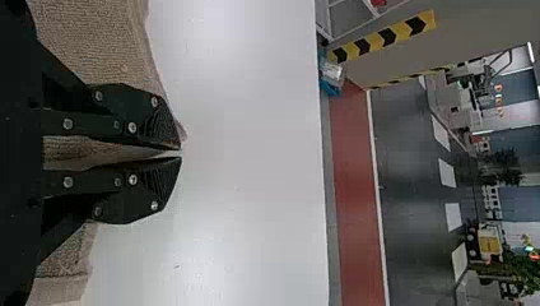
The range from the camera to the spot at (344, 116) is 2.44 m.
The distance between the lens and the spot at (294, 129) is 0.36 m.
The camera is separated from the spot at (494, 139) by 11.96 m.
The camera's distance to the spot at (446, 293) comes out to 4.56 m.
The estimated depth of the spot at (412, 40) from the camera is 2.02 m.
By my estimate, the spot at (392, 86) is 3.89 m from the camera.
